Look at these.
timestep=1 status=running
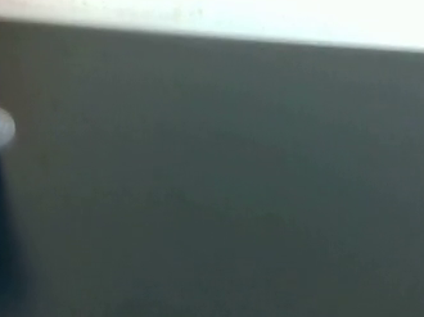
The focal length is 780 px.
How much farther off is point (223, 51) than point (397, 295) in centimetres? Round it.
19

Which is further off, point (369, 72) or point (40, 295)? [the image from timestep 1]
point (369, 72)

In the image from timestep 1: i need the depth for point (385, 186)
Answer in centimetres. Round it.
46

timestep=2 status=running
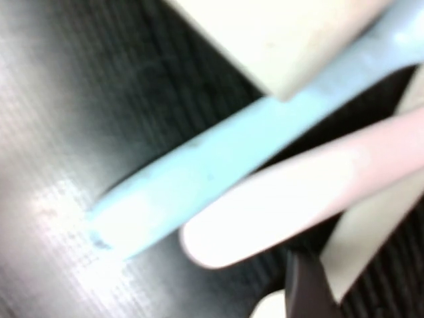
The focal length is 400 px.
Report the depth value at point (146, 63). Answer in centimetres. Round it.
13

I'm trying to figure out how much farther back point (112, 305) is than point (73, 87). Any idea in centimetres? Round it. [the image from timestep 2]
2

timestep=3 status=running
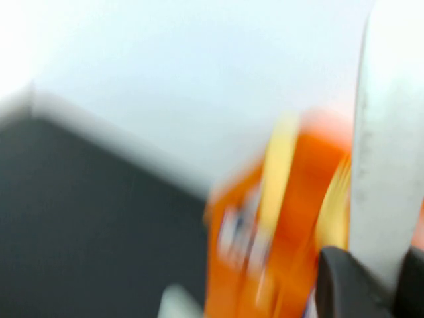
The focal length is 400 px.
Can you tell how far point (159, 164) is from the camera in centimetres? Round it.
59

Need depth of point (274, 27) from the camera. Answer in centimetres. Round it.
43

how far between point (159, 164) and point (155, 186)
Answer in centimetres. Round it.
5

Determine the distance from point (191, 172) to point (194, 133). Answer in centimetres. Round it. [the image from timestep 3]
6

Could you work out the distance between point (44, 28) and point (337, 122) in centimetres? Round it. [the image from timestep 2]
10

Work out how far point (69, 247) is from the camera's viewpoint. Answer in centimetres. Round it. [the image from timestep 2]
15

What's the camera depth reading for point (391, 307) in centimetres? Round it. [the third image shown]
11

